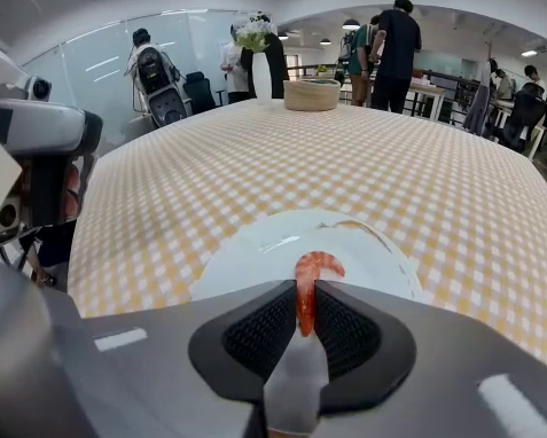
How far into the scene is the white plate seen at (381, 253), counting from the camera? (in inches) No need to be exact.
5 inches.
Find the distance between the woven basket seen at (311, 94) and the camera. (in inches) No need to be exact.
Looks like 17 inches.
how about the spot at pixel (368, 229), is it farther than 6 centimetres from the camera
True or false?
True.
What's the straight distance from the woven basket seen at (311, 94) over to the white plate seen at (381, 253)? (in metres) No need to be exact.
Best guess: 0.50 metres.
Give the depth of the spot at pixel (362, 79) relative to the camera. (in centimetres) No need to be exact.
I'd say 142 centimetres.
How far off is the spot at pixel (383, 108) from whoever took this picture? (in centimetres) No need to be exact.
Close to 130 centimetres.
